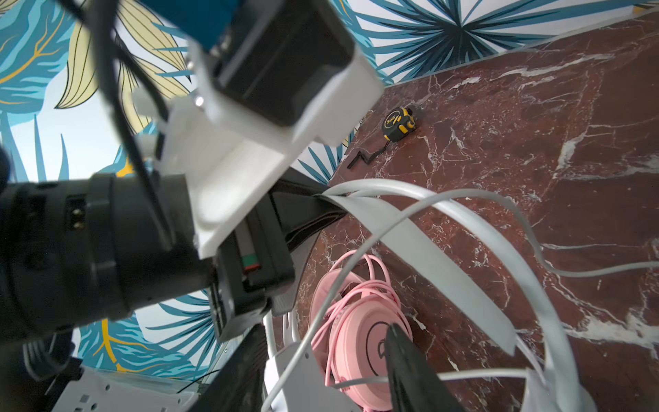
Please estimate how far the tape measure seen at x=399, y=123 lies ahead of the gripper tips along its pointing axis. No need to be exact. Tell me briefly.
0.41 metres or so.
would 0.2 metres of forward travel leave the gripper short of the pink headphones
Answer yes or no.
No.
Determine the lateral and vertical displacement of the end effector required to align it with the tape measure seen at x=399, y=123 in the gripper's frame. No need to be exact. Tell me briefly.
Go 0.16 metres to the right and 0.01 metres up.
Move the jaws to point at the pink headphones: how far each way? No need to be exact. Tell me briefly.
Shift it 0.03 metres to the right and 0.15 metres down.
